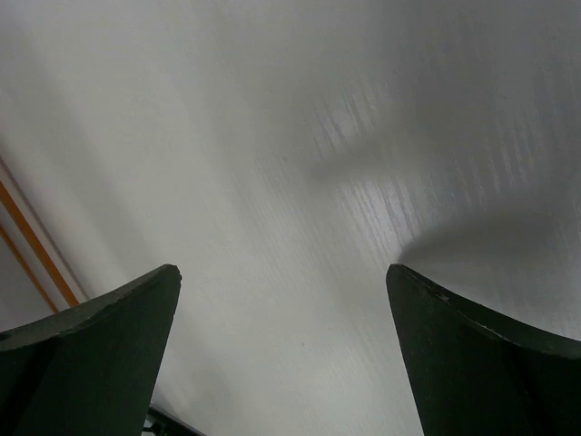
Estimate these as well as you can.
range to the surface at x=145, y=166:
9.5 inches
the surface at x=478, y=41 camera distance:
3.8 inches
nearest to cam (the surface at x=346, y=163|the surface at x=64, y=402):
the surface at x=64, y=402
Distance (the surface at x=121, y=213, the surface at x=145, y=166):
3.3 inches
